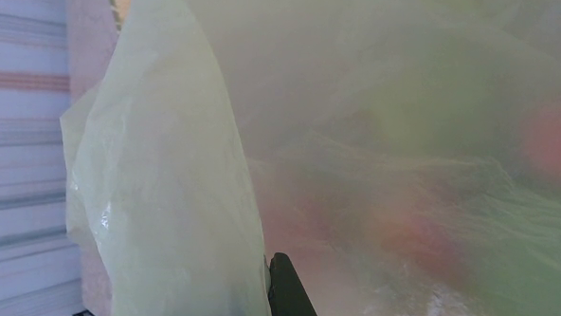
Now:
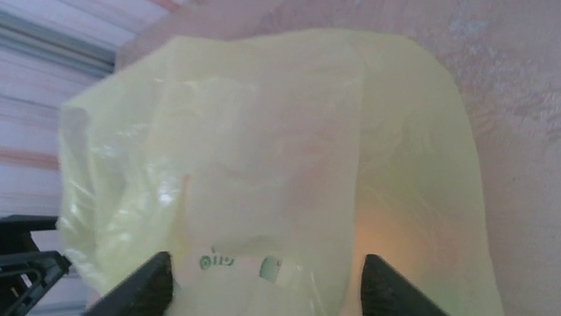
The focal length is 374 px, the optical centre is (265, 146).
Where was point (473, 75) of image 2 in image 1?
out of view
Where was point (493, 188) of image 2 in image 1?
out of view
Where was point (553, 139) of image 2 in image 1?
out of view
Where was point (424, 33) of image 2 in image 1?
out of view
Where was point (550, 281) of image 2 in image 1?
out of view
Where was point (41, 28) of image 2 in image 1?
out of view
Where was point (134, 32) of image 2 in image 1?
out of view
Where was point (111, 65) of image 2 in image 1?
out of view
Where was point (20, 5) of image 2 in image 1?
out of view
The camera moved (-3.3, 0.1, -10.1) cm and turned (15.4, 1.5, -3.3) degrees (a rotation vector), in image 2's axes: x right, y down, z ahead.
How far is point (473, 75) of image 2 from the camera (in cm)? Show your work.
Match in image 1: out of view, so can't triangulate
Depth ≈ 31.1 cm
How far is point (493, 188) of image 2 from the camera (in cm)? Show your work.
Match in image 1: out of view, so can't triangulate
Depth ≈ 28.5 cm
